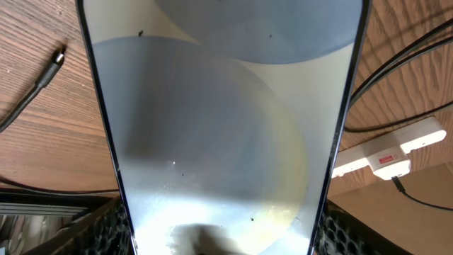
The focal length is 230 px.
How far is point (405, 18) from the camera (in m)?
0.167
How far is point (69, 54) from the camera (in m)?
0.146
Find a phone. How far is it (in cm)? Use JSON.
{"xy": [224, 74], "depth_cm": 6.3}
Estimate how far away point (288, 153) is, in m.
0.072
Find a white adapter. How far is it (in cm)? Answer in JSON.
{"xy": [381, 152], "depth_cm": 34.1}
